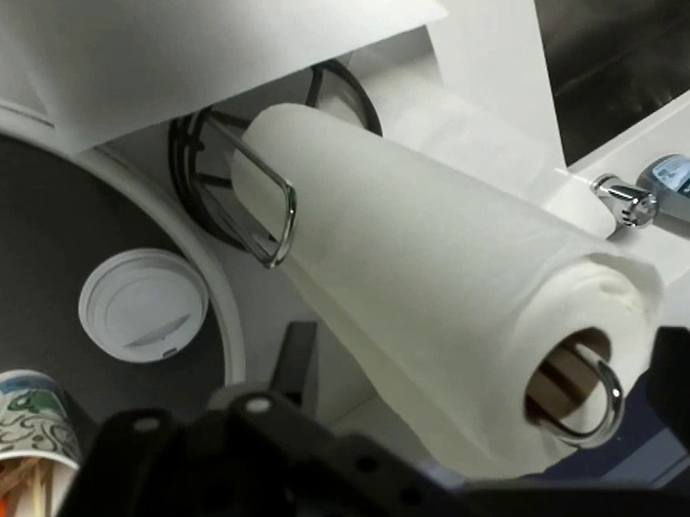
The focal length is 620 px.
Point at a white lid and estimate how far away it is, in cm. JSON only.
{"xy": [144, 304], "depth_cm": 45.4}
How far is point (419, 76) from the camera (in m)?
0.52
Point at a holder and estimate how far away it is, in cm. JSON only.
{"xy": [184, 167], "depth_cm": 44.7}
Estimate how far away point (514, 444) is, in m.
0.24
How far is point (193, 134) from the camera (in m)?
0.43
